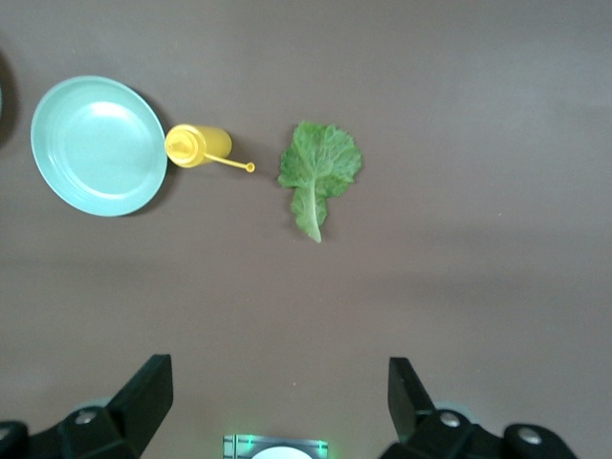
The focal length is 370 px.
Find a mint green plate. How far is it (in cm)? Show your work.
Pixel: (97, 145)
Edges: (99, 76), (99, 215)
Apparent size = 215 − 76 = 139 px
Physical size ≈ 20.0 cm
Depth = focal length × physical size / apparent size = 370 × 20.0 / 139 = 53.2 cm
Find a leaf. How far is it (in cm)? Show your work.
Pixel: (317, 172)
Edges: (292, 213), (339, 128)
Apparent size = √((339 − 292)² + (213 − 128)²) = 97 px
Physical size ≈ 14.1 cm
Depth = focal length × physical size / apparent size = 370 × 14.1 / 97 = 53.8 cm
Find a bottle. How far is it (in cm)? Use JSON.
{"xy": [199, 145], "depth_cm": 41.2}
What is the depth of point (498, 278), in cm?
59.9
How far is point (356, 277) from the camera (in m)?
0.60
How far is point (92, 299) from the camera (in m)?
0.62
